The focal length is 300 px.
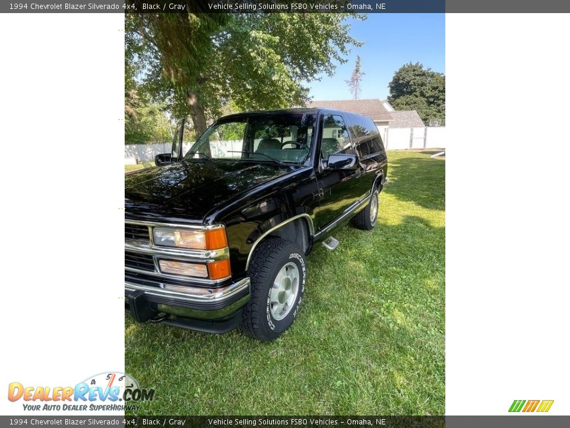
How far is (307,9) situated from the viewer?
8188mm

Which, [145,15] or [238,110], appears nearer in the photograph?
[145,15]

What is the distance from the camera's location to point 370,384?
6.71 feet

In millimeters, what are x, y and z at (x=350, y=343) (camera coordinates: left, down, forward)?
(-525, 1033, 2402)

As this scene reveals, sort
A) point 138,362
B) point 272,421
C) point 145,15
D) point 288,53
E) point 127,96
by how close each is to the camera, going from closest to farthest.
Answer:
point 272,421
point 138,362
point 145,15
point 127,96
point 288,53

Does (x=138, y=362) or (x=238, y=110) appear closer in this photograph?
(x=138, y=362)

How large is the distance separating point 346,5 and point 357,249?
4894 millimetres

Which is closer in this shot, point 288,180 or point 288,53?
point 288,180

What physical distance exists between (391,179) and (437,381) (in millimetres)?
8989

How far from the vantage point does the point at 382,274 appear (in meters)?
3.51

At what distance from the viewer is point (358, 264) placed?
12.4 feet

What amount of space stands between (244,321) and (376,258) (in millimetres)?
2292

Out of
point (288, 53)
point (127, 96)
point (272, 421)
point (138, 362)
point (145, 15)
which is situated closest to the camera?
point (272, 421)

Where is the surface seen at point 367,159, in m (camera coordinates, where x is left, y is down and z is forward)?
(-1.25, -0.82, 4.53)

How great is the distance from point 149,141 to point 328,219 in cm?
1489

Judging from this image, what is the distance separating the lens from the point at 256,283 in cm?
217

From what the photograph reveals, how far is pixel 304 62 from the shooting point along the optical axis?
34.7 feet

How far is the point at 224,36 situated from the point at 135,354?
7984mm

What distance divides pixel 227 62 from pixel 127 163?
7466 mm

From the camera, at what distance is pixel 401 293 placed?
122 inches

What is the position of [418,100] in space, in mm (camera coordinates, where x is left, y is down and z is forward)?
(-18100, -15439, 40781)

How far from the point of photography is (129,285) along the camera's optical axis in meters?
2.01

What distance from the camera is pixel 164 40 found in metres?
3.57
